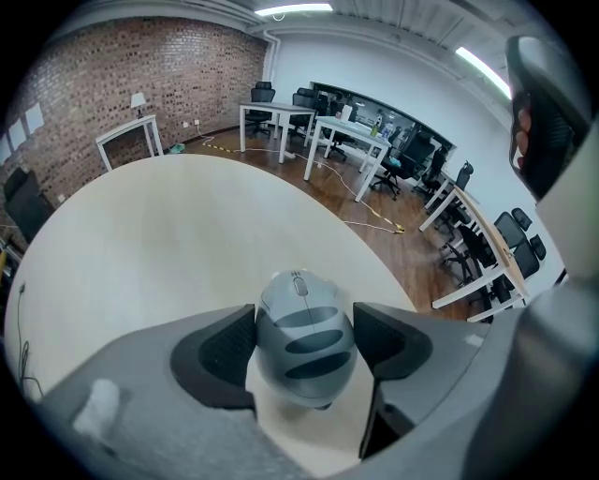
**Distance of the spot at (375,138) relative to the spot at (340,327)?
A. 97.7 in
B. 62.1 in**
B

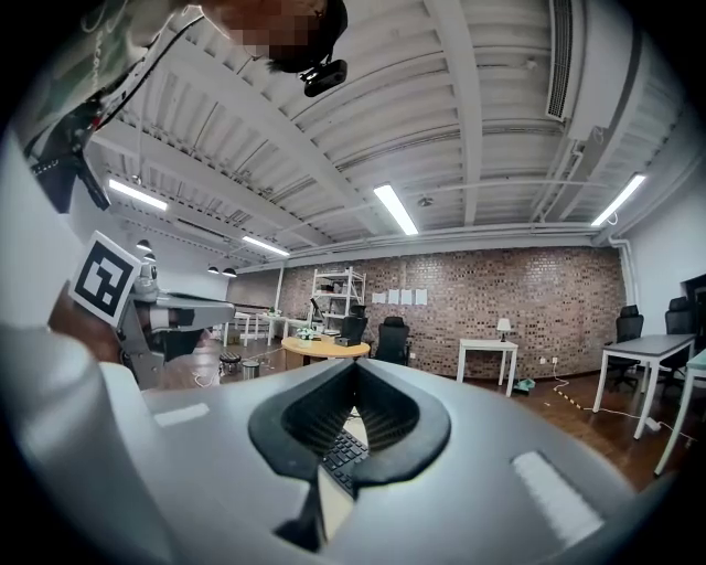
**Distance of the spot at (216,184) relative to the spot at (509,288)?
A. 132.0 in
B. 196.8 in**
B

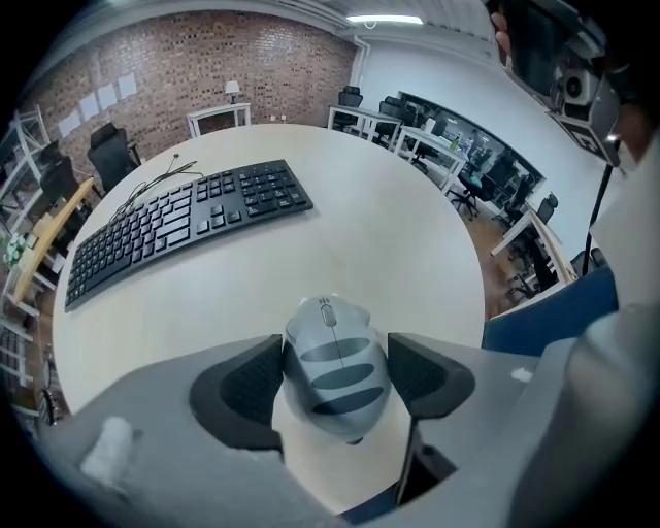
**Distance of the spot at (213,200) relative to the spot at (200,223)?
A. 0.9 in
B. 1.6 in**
B

